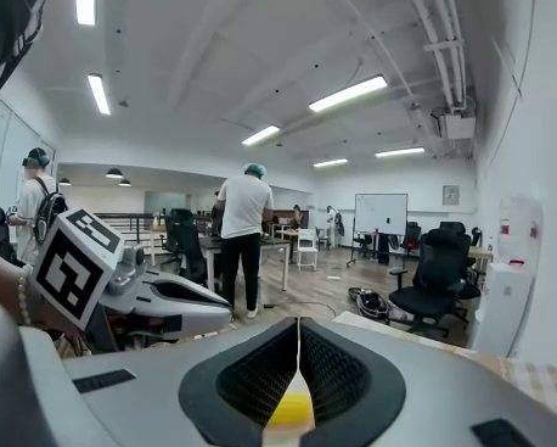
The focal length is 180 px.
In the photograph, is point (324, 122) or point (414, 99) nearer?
point (414, 99)

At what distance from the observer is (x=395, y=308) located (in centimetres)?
191.6

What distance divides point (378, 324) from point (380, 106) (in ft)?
12.989

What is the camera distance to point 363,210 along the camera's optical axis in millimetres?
3986

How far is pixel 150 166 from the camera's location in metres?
3.972

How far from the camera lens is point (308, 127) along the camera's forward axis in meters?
4.166

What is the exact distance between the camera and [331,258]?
4802 mm

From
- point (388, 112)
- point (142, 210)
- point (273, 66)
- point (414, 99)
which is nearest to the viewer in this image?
point (414, 99)

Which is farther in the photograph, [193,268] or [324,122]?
[324,122]

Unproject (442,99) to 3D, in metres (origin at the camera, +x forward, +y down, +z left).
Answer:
(2.045, -2.190, -2.722)

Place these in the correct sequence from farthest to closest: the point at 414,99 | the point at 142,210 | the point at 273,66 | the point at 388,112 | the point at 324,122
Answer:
1. the point at 142,210
2. the point at 324,122
3. the point at 388,112
4. the point at 273,66
5. the point at 414,99

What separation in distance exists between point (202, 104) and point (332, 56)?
2.957 meters

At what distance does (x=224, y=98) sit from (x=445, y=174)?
231.85 inches

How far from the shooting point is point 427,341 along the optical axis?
1.225ft

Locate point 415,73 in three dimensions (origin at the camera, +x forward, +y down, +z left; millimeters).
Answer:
(1888, -2367, -2024)

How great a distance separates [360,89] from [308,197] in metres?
4.520

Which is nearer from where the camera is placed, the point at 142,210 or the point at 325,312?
the point at 325,312

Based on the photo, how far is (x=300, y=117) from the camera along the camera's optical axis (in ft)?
12.774

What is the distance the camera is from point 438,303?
1.127 m

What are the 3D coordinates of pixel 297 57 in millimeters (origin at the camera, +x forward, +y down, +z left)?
(2306, -2602, -210)

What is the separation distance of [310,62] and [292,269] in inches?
152.01

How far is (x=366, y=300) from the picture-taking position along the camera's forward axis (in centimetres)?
203.5

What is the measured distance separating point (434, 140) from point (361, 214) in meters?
2.585
